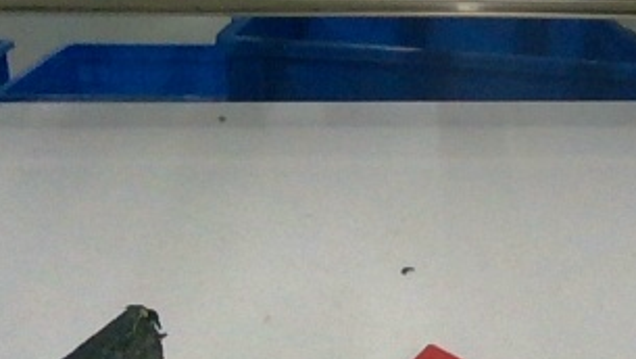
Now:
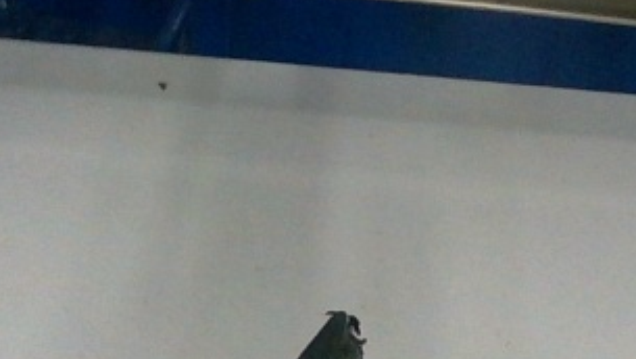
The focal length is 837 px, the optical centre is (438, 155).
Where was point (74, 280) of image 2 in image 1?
[165, 230]
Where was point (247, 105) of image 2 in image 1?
[289, 125]
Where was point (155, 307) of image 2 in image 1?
[229, 241]
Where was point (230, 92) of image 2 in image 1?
[275, 119]
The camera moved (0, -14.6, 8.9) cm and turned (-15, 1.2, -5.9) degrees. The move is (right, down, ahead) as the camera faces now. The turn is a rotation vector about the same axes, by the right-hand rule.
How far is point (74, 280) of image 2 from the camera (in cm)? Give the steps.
Same point in image 1: (165, 230)
Lens distortion: small
Corrected for the turn = (165, 230) rotated by (15, -1.2, 5.9) degrees = (146, -21)
Disparity in y = -21 − 280 = -301 px
Pixels from centre = -21 − 155 = -176 px
Depth = (focal length × move down − pixels from centre × move ahead) ÷ disparity = (837 × (-14.6) − (-176) × 8.9) ÷ (-301) = (-12220.2 − (-1566.4)) ÷ (-301) = -10653.8 ÷ (-301) = 35.4 cm
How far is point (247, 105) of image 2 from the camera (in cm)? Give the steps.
Same point in image 1: (289, 125)
Lens distortion: small
Corrected for the turn = (289, 125) rotated by (15, -1.2, 5.9) degrees = (279, -119)
Disparity in y = -119 − 105 = -224 px
Pixels from centre = -119 − 155 = -274 px
Depth = (focal length × move down − pixels from centre × move ahead) ÷ disparity = (837 × (-14.6) − (-274) × 8.9) ÷ (-224) = (-12220.2 − (-2438.6)) ÷ (-224) = -9781.6 ÷ (-224) = 43.7 cm
